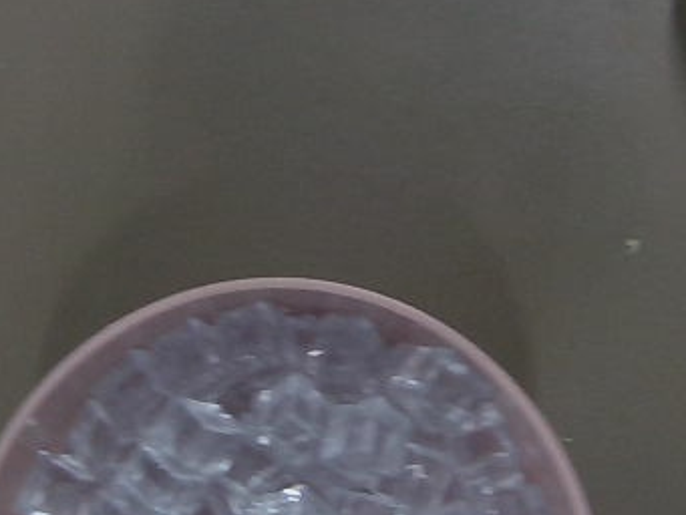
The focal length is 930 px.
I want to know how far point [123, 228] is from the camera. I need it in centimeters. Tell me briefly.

In camera coordinates, point [123, 228] has a depth of 39.5 centimeters.

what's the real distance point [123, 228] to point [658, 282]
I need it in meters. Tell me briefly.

The Euclidean distance from point [123, 228] to point [658, 282] measures 0.223 meters.

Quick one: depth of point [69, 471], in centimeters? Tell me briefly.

Point [69, 471] lies at roughly 31.5 centimeters from the camera.

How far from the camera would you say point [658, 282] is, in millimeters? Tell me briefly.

Point [658, 282] sits 377 millimeters from the camera.

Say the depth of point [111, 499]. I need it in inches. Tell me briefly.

Relative to the camera, point [111, 499] sits at a depth of 12.6 inches.

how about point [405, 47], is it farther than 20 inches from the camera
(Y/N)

N

